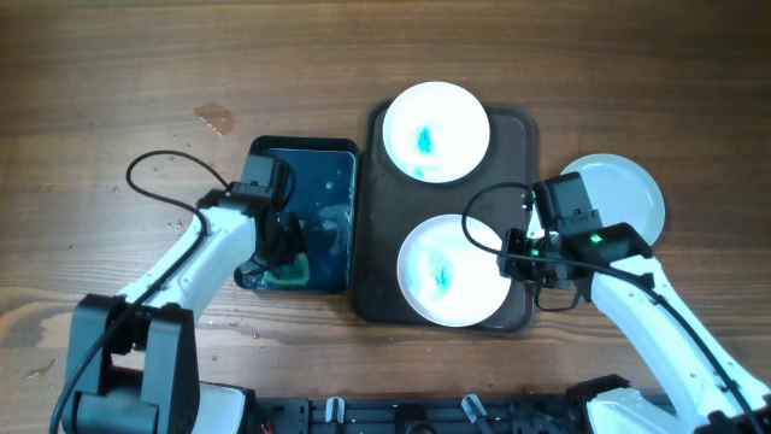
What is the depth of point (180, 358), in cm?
43.2
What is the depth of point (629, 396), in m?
0.657
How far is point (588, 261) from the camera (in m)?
0.562
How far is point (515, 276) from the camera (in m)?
0.752
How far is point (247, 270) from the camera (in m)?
0.797
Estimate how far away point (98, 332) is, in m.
0.436
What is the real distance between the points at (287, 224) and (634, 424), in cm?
51.2
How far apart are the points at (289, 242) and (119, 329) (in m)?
0.350
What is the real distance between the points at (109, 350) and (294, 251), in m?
0.348
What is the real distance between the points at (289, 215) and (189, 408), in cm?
38.5
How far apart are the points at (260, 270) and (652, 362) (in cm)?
52.2
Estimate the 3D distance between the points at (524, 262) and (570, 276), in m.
0.154
